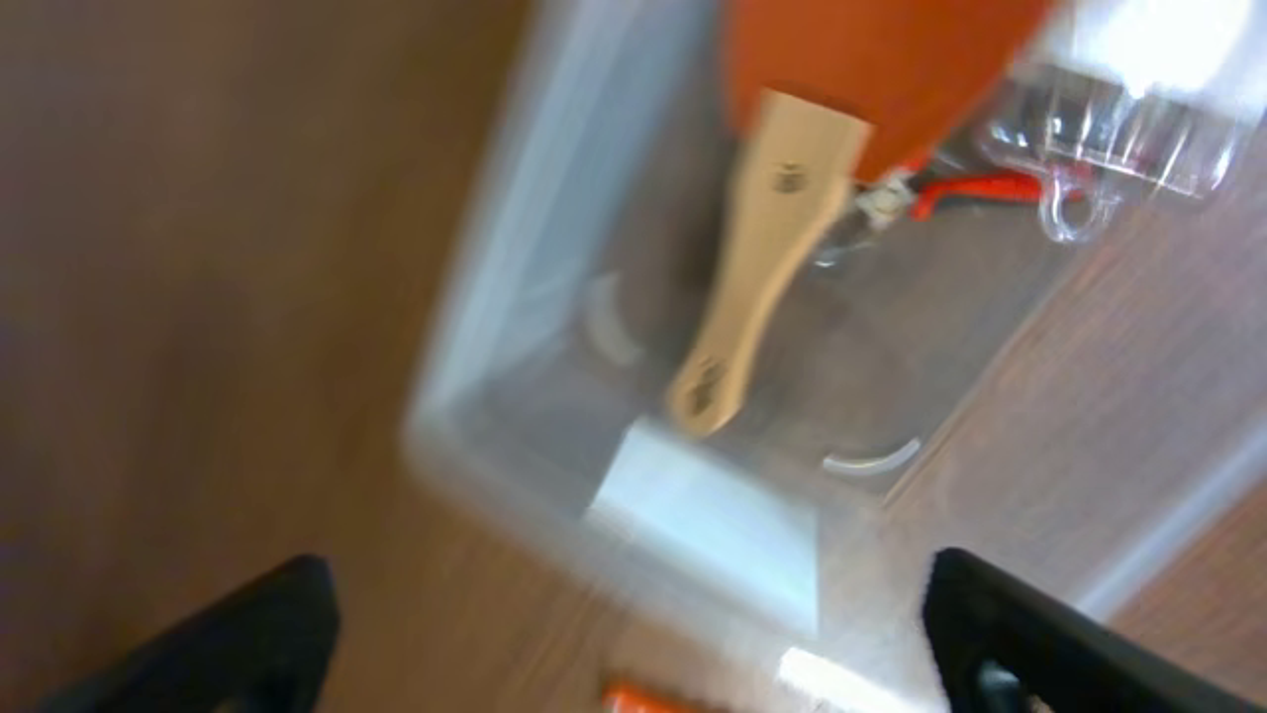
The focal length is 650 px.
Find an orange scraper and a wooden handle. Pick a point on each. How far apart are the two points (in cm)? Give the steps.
Orange scraper: pixel (860, 76), depth ≈ 20.2 cm
Wooden handle: pixel (788, 179), depth ≈ 21.7 cm
Gap in the image plane ≈ 3.5 cm
Depth gap = 21.7 − 20.2 = 1.5 cm
Total distance = √(gap in the image plane² + depth gap²) = √(3.5² + 1.5²) = 3.8 cm
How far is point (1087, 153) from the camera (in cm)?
18.2
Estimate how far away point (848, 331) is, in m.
0.258
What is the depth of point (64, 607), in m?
0.427
